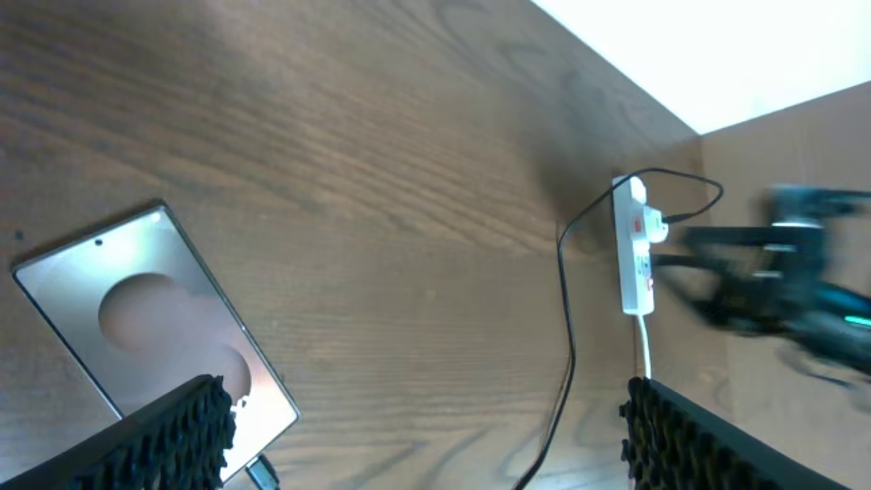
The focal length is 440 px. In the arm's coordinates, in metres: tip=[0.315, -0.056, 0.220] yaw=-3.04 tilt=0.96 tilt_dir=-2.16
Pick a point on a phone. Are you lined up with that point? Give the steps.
Phone: at (123, 290)
Spot straight below the gripper: (180, 365)
Offset right in the image ≈ -0.033 m
Offset up in the image ≈ 0.041 m
Image right, in the arm's axes = (cos(yaw), sin(yaw)) = (cos(-3.04), sin(-3.04)) = (-0.995, -0.101)
Image up, in the arm's axes = (-sin(yaw), cos(yaw)) = (0.101, -0.995)
Move = offset right * image right + offset up * image up = -0.033 * (-0.995, -0.101) + 0.041 * (0.101, -0.995) = (0.037, -0.037) m
Goal = tip + move = (0.315, -0.056) + (0.037, -0.037) = (0.352, -0.093) m
Length of the move = sqrt(0.037^2 + (-0.037)^2) = 0.052 m
Lined up (within 0.02 m)? 0.052 >= 0.02, so no
